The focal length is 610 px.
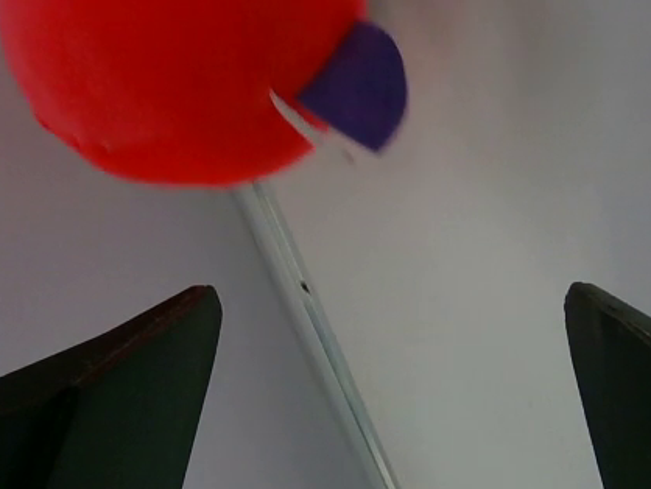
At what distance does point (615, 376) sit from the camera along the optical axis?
4.34 inches

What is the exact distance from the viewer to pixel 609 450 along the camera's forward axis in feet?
0.379

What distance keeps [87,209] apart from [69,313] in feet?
0.165

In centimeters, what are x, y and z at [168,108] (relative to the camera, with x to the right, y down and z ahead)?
(-3.9, -3.4, 15.7)

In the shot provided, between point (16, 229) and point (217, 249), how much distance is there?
103mm

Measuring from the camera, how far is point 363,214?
263mm

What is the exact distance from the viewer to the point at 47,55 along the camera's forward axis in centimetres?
15.8

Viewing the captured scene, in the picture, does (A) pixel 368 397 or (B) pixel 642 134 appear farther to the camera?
(A) pixel 368 397

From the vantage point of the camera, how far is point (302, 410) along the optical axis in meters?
0.373

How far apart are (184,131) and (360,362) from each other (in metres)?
0.184

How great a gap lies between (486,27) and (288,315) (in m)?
0.199

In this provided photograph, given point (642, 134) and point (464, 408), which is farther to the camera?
point (464, 408)

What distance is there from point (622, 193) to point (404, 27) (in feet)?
0.311

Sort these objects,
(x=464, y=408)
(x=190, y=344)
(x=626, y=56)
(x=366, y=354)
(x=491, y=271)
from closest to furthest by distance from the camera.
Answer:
(x=190, y=344), (x=626, y=56), (x=491, y=271), (x=464, y=408), (x=366, y=354)

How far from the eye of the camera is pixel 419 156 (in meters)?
0.233

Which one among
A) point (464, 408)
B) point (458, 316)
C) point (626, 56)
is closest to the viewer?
point (626, 56)

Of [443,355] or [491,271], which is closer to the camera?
[491,271]

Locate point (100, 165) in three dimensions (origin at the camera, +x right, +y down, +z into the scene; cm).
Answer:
(-6.5, -2.3, 18.2)

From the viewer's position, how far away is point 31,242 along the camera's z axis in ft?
0.940

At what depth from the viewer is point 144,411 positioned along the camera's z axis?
11.1cm

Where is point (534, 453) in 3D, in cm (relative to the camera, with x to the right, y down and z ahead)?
(9.7, 9.7, 27.5)

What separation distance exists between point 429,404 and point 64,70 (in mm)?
220

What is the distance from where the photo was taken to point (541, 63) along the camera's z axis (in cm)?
18.9
